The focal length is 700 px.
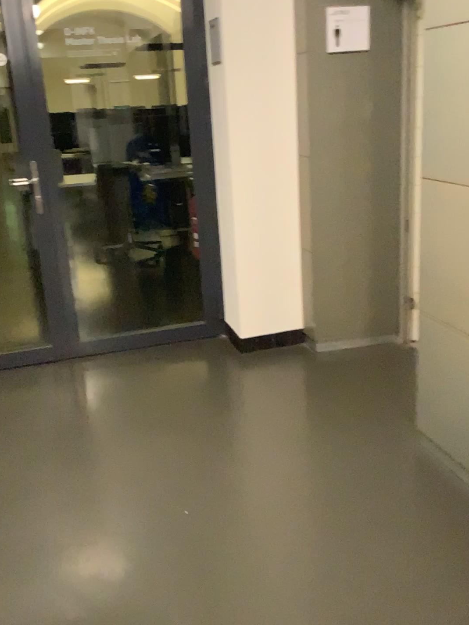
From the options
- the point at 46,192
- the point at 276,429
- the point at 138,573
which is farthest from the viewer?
the point at 46,192

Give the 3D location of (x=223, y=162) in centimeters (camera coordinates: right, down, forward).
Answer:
(-6, -79, 367)

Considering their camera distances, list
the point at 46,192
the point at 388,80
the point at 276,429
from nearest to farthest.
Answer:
the point at 276,429 < the point at 388,80 < the point at 46,192

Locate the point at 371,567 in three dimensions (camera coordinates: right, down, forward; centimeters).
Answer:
(42, 78, 216)

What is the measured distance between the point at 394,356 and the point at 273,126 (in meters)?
1.41

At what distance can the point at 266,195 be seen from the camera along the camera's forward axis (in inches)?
149

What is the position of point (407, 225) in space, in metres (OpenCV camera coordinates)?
(0.93, -0.47, 3.72)

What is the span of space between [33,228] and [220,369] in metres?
1.30

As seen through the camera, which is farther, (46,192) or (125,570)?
(46,192)

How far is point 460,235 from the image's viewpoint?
2332 mm

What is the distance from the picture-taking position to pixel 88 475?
2767 mm

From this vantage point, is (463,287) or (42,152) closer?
(463,287)

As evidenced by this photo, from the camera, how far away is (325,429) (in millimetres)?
3027

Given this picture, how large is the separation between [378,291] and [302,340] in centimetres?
51

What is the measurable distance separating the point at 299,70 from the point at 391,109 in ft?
1.72

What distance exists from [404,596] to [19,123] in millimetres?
2924

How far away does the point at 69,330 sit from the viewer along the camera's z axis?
4.02m

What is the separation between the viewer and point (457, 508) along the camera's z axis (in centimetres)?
243

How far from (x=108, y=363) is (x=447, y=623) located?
243 centimetres

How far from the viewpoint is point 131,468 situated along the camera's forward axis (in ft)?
9.18

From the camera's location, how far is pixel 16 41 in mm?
3523

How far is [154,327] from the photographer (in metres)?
4.25

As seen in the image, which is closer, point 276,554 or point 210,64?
point 276,554
